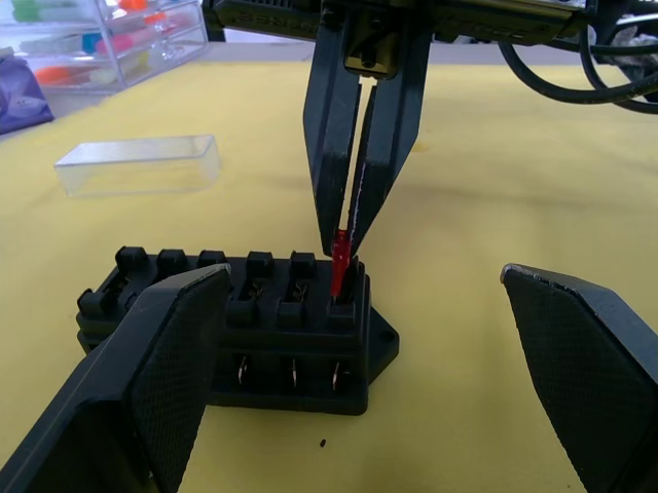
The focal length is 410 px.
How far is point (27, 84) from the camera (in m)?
0.41
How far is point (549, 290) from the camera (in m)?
0.08
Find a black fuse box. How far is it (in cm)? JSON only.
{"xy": [300, 349], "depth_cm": 11.9}
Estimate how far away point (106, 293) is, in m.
0.13
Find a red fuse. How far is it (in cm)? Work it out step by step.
Pixel: (341, 247)
Edge pixels: (340, 294), (341, 230)
Apparent span = √((341 − 340)² + (294 − 230)²) = 64 px
Actual span ≈ 2.0 cm
Distance from the camera = focal length × actual span ÷ apparent span = 410 × 2.0 ÷ 64 = 12.8 cm
